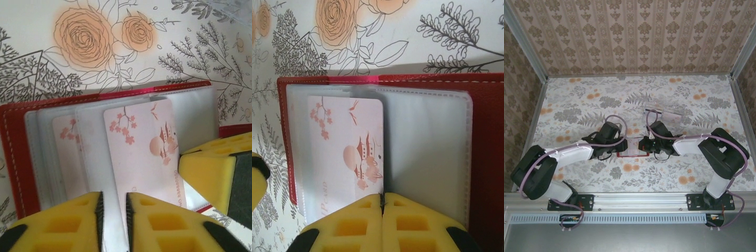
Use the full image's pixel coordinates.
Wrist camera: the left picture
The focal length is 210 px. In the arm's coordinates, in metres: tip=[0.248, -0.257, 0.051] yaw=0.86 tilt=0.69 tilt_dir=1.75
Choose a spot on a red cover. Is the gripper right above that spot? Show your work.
Red cover: at (12, 157)
Where the gripper would land: (94, 189)
Gap right in the picture ≈ -0.042 m
Gap up in the picture ≈ 0.020 m
Picture right, in the arm's axes = (cos(yaw), sin(yaw)) = (cos(0.86), sin(0.86)) = (0.652, 0.758)
Picture up, in the arm's axes = (-sin(yaw), cos(yaw)) = (-0.758, 0.652)
Move = gap right × picture right + gap up × picture up = -0.042 × (0.652, 0.758) + 0.020 × (-0.758, 0.652) = (-0.043, -0.019) m
New position = tip + move = (0.248, -0.257) + (-0.043, -0.019) = (0.205, -0.276) m
Length of the move = √((-0.043)² + (-0.019)²) = 0.047 m
Lined up (within 0.02 m)? 0.047 ≥ 0.02, so no
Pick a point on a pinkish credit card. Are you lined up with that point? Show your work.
Pinkish credit card: at (143, 147)
Where the gripper would land: (94, 189)
Gap right in the picture ≈ 0.033 m
Gap up in the picture ≈ 0.023 m
Picture right, in the arm's axes = (cos(yaw), sin(yaw)) = (cos(0.86), sin(0.86)) = (0.652, 0.758)
Picture up, in the arm's axes = (-sin(yaw), cos(yaw)) = (-0.758, 0.652)
Move = gap right × picture right + gap up × picture up = 0.033 × (0.652, 0.758) + 0.023 × (-0.758, 0.652) = (0.004, 0.040) m
New position = tip + move = (0.248, -0.257) + (0.004, 0.040) = (0.252, -0.217) m
Length of the move = √(0.004² + 0.040²) = 0.040 m
Lined up (within 0.02 m)? 0.040 ≥ 0.02, so no
